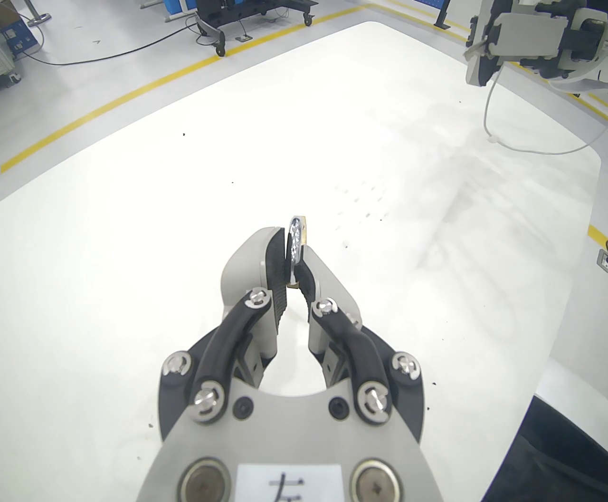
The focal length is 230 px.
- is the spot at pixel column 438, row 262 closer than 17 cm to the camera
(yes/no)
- No.
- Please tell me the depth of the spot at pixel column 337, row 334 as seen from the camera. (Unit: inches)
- Roughly 3.2 in.
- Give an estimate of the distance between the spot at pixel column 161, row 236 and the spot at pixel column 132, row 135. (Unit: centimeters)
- Roughly 18.1 cm.
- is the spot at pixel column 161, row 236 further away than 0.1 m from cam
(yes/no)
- Yes.
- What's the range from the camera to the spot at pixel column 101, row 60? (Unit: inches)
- Roughly 70.1 in.
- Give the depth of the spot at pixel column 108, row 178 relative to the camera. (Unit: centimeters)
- Roughly 28.3 cm.
